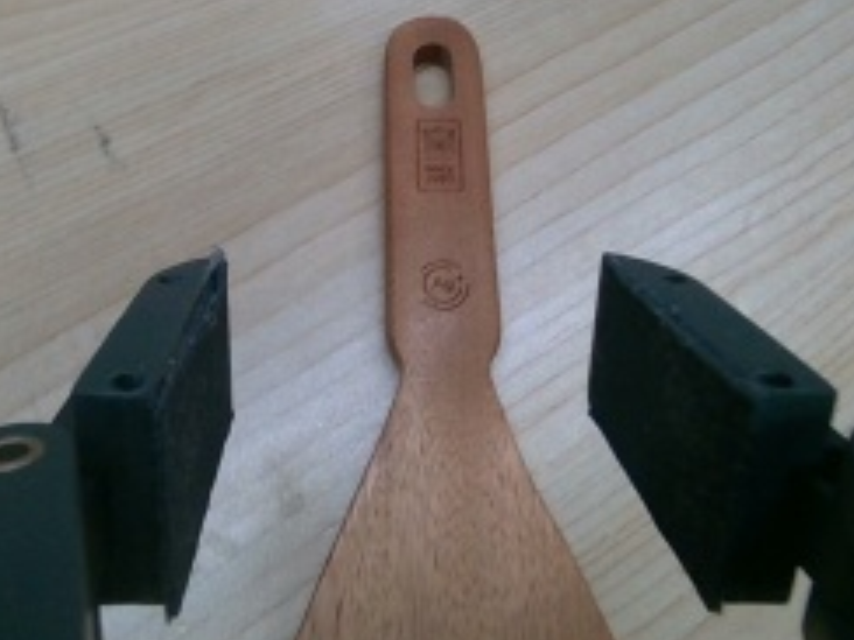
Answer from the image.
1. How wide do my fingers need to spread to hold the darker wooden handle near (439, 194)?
Roughly 2.4 centimetres.
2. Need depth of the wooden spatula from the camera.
Roughly 14.5 centimetres.
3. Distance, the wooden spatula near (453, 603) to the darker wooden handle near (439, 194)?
Roughly 8.8 centimetres.
